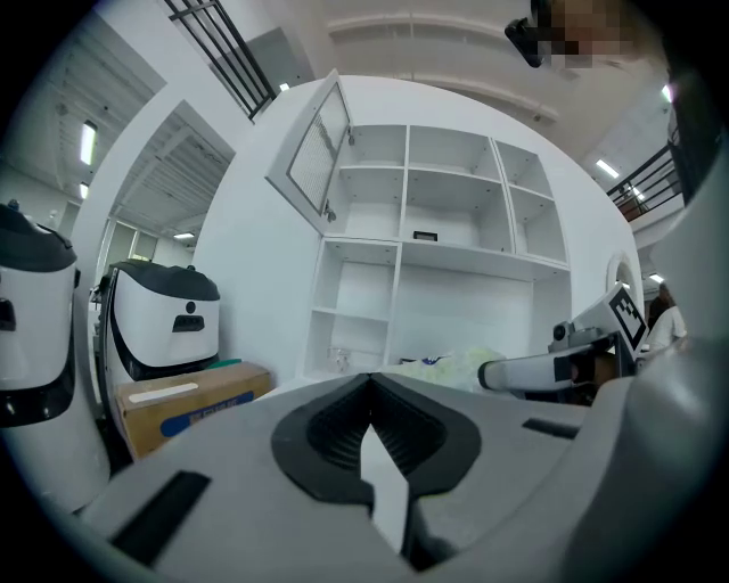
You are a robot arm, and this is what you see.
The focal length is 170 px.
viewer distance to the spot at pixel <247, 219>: 0.986 metres.
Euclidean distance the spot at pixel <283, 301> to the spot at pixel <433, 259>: 0.740 metres.
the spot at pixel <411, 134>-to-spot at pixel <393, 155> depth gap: 0.148 metres.
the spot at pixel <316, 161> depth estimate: 0.449 metres.
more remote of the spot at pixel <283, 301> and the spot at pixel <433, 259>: The spot at pixel <283, 301>.
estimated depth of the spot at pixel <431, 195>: 0.695 metres.
